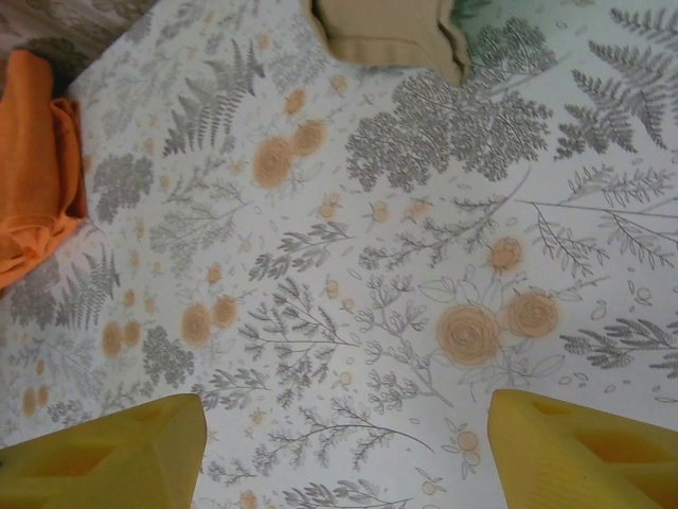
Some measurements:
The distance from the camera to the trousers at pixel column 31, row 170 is 498 millimeters.
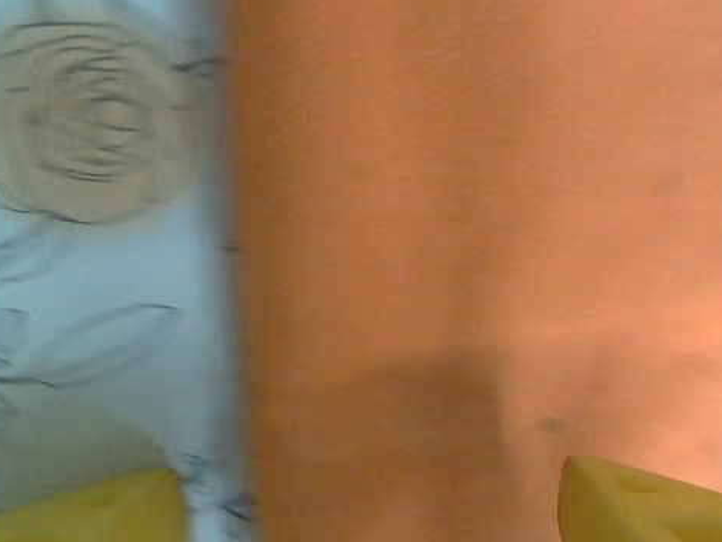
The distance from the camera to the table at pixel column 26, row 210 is 77 millimeters.
